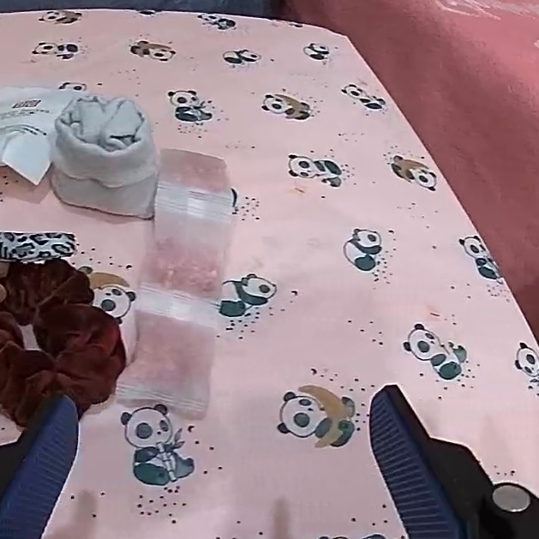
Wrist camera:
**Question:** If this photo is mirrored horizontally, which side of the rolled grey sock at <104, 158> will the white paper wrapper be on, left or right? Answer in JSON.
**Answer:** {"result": "right"}

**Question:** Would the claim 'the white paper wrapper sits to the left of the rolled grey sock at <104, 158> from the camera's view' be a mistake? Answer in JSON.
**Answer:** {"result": "no"}

